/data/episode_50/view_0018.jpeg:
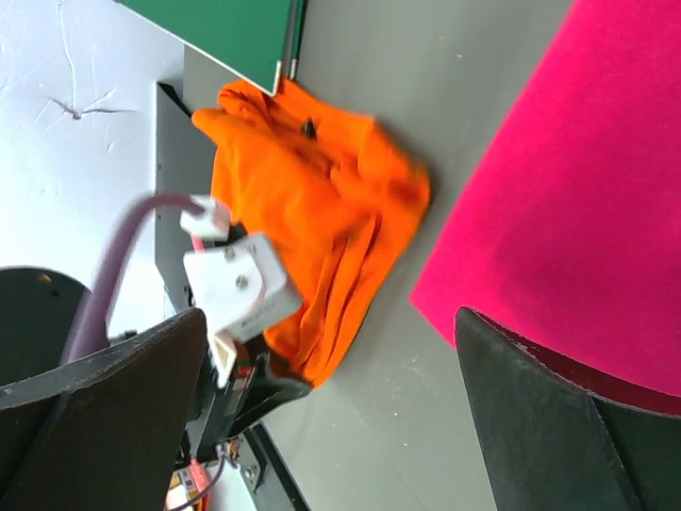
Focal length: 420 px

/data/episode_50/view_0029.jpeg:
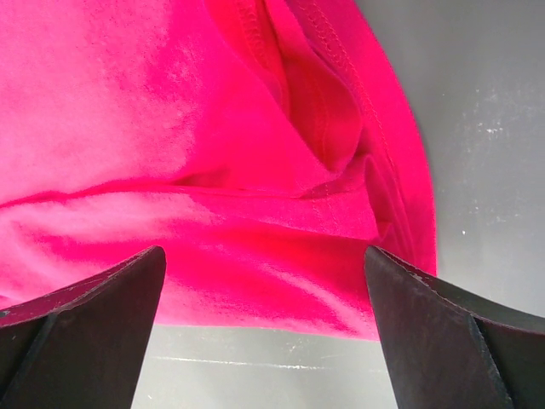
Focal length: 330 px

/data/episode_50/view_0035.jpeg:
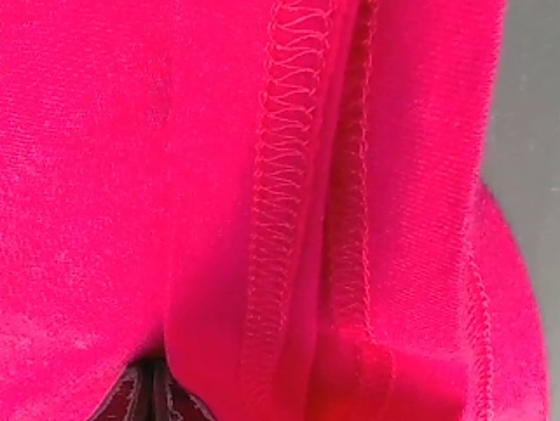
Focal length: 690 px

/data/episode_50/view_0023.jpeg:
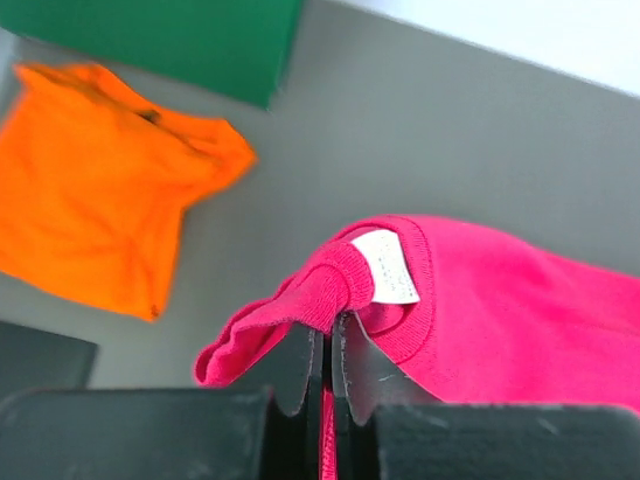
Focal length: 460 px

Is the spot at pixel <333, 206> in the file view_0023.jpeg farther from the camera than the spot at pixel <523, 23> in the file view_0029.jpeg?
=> yep
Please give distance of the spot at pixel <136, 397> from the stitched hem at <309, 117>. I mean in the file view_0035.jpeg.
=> 2.1 inches
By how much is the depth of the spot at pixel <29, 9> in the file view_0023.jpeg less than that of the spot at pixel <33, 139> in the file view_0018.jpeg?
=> 3.9 inches
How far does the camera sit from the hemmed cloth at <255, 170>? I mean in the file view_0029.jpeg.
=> 6.0 inches
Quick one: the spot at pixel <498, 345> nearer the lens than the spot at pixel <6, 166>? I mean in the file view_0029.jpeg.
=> yep
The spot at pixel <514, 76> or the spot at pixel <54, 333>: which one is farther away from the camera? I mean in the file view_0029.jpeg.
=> the spot at pixel <514, 76>
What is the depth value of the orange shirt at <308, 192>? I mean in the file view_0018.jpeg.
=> 10.1 inches
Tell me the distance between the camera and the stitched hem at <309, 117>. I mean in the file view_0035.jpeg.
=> 4.3 inches
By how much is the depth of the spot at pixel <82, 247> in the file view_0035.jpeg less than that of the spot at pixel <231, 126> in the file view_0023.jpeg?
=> 14.2 inches
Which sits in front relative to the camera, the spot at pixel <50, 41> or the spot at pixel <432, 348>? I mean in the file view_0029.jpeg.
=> the spot at pixel <432, 348>
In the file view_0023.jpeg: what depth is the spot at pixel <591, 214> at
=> 20.8 inches
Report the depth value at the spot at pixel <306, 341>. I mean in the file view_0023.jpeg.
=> 4.1 inches
